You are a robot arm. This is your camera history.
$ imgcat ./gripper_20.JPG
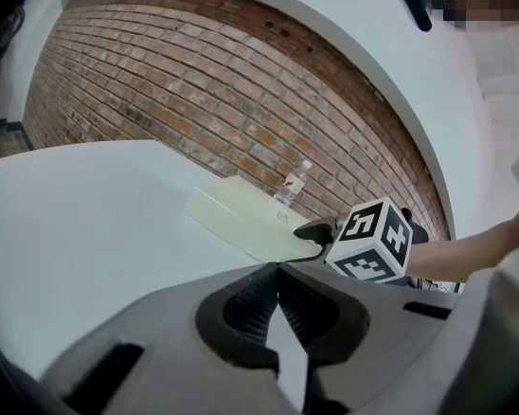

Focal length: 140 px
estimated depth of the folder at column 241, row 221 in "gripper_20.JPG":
26 cm
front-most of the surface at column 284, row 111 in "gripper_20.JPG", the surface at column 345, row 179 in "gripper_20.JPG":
the surface at column 284, row 111 in "gripper_20.JPG"
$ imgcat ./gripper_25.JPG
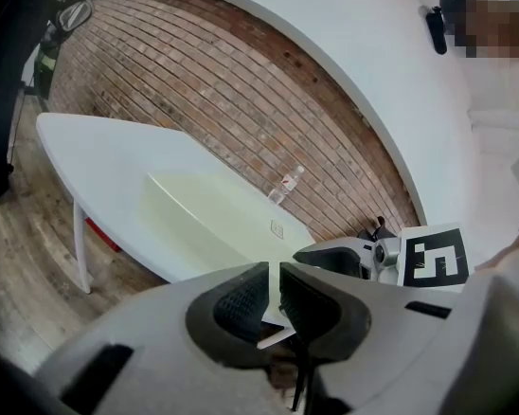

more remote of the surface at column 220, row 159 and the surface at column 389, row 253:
the surface at column 220, row 159
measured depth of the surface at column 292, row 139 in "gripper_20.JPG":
49 cm
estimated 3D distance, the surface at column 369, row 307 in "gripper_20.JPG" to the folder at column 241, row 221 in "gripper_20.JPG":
23 cm
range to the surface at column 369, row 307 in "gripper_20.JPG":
5 cm
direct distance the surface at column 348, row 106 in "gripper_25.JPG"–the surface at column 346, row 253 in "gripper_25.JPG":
80 cm
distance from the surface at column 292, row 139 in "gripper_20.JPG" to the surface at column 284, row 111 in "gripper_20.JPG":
11 cm
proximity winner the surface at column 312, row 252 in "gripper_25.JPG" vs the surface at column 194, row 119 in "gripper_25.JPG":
the surface at column 312, row 252 in "gripper_25.JPG"
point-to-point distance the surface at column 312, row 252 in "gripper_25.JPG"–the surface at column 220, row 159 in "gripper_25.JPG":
61 cm
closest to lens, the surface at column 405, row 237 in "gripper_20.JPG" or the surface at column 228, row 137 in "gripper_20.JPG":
the surface at column 405, row 237 in "gripper_20.JPG"
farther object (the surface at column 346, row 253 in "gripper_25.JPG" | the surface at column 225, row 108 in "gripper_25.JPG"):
the surface at column 225, row 108 in "gripper_25.JPG"
